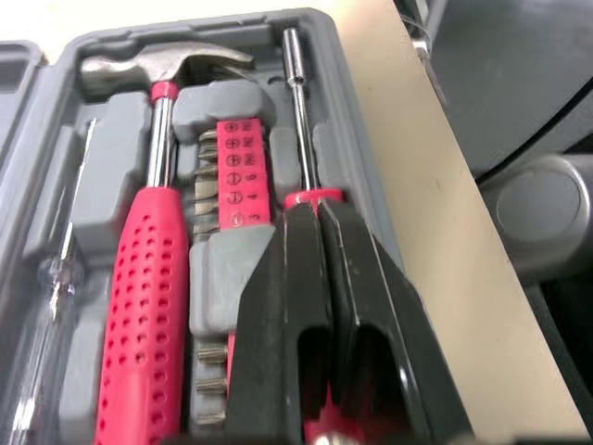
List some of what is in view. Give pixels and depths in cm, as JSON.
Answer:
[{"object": "pink-handled hammer", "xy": [145, 279], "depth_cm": 10.0}, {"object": "red bit holder", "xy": [243, 171], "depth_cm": 12.0}, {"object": "pink-handled screwdriver", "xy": [298, 120], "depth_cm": 13.3}]

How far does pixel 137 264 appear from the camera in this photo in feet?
0.337

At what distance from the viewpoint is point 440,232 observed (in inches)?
4.74

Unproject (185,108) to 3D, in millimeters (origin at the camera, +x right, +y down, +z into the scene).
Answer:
(-42, -43, 136)

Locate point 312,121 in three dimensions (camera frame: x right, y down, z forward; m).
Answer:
(0.006, -0.038, 0.138)

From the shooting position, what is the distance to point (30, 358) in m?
0.098

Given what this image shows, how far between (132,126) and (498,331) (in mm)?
141

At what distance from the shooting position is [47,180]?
4.89 inches

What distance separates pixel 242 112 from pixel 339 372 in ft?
0.328

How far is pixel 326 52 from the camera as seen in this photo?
148 mm

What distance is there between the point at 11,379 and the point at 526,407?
0.136 metres

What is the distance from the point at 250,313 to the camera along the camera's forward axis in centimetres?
6.2

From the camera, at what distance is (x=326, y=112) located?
135 millimetres

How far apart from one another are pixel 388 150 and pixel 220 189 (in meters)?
0.065

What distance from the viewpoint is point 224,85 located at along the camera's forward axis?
142 millimetres
